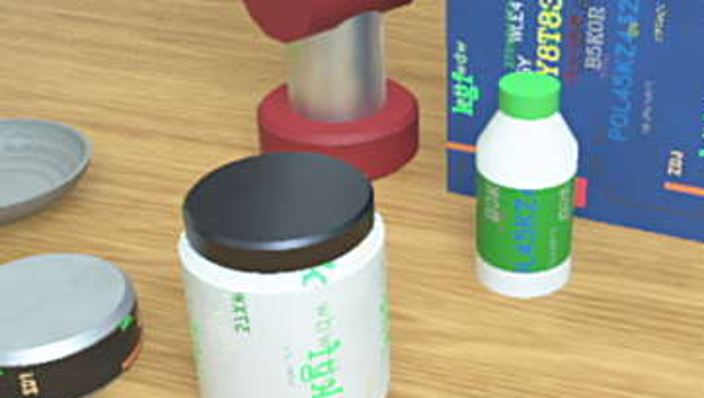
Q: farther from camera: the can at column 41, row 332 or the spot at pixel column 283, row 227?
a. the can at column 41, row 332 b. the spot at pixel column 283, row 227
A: a
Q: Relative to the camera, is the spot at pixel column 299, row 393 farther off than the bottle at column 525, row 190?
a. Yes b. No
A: b
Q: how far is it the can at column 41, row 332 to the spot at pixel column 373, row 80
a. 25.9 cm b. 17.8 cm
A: a
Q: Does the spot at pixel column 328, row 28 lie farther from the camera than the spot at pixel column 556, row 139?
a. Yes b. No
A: a
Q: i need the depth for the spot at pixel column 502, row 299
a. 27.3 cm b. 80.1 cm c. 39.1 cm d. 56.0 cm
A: d
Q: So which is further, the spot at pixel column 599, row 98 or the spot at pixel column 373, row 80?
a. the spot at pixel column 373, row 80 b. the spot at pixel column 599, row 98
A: a
